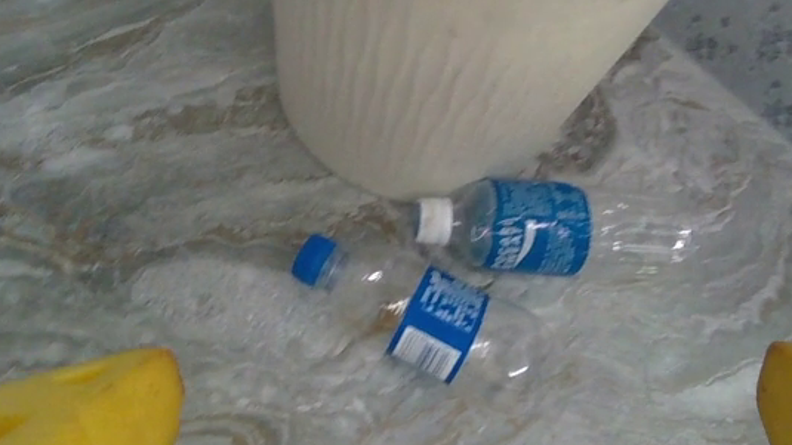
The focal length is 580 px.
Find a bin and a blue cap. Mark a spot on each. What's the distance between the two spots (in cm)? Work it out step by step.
Bin: pixel (438, 56), depth ≈ 27.2 cm
Blue cap: pixel (314, 260), depth ≈ 33.7 cm
Gap across the image ≈ 13.0 cm
Depth gap = 33.7 - 27.2 = 6.5 cm
Total distance = √(gap across the image² + depth gap²) = √(13.0² + 6.5²) = 14.5 cm
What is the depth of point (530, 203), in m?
0.377
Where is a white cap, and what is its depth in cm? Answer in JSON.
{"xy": [434, 222], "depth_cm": 37.2}
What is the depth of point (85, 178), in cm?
36.7
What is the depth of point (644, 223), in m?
0.477
